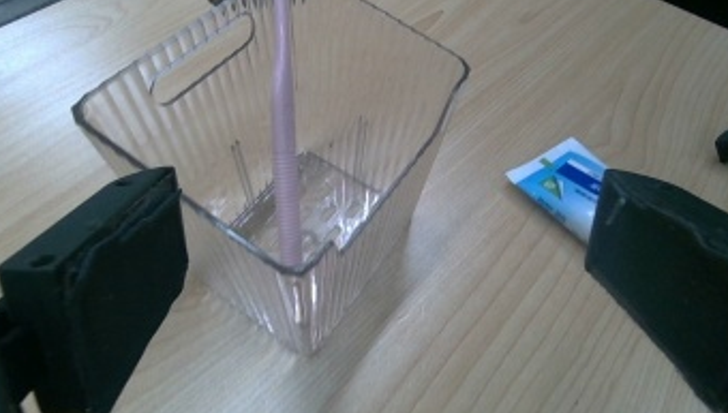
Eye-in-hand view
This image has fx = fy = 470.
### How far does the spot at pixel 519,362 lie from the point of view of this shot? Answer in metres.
0.223 meters

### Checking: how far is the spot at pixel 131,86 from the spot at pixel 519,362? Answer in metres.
0.202 meters

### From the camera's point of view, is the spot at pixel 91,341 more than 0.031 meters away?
yes

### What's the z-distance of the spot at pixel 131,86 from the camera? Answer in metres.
0.153 meters

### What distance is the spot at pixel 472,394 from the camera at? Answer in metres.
0.214 meters

